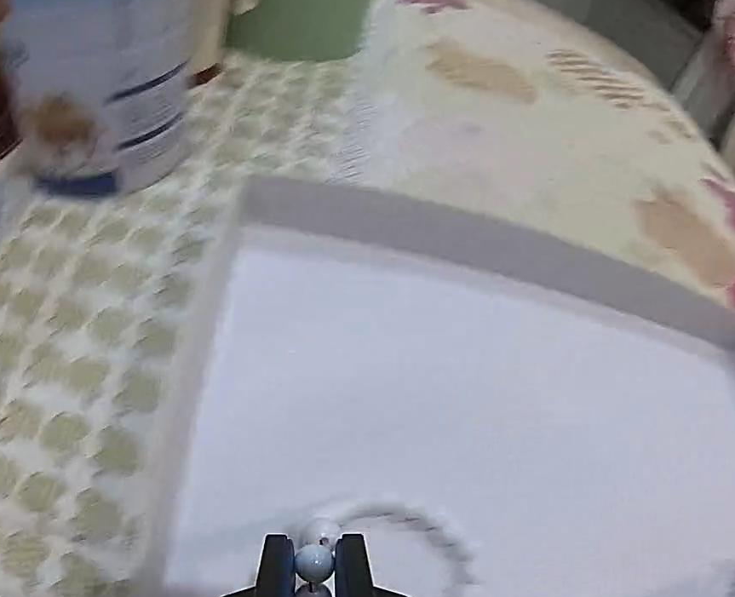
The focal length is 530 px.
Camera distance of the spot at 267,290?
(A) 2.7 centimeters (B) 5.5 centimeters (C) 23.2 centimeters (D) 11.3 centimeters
(C) 23.2 centimeters
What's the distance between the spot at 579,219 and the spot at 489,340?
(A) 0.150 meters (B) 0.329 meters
(A) 0.150 meters
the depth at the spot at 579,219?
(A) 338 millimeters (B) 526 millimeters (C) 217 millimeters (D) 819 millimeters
(A) 338 millimeters
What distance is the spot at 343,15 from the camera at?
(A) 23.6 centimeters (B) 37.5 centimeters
(B) 37.5 centimeters
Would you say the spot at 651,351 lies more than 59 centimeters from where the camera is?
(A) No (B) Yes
(A) No
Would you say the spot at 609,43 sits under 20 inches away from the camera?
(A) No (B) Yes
(A) No
